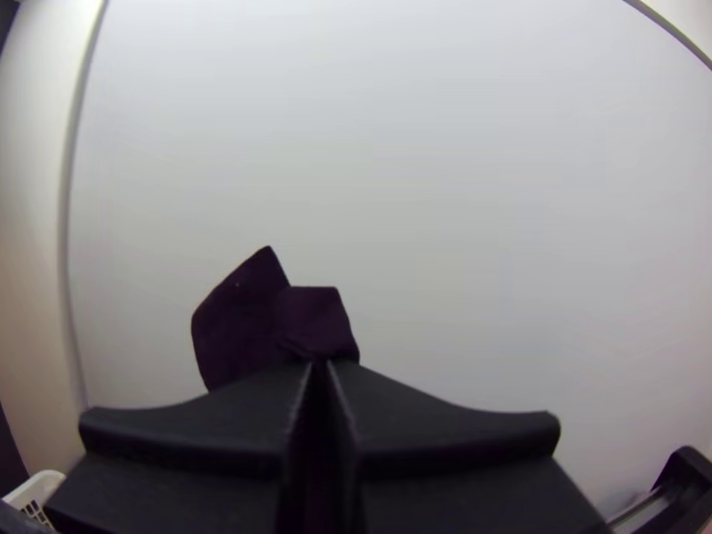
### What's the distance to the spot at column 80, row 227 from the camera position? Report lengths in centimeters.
about 53.6 cm

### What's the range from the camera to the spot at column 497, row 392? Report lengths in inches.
about 20.7 in

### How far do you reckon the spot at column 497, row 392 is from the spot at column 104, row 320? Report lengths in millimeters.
about 776 mm

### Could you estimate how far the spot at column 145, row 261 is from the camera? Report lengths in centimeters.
about 53.6 cm

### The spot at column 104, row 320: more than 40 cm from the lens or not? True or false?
true

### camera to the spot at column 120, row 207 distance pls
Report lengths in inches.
about 20.7 in

